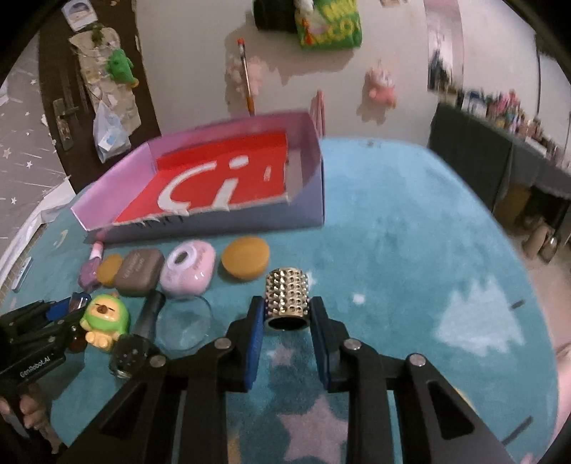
Give the position of the studded cylinder in the camera frame (x right, y down, z forward), in mm.

(0, 21, 122)

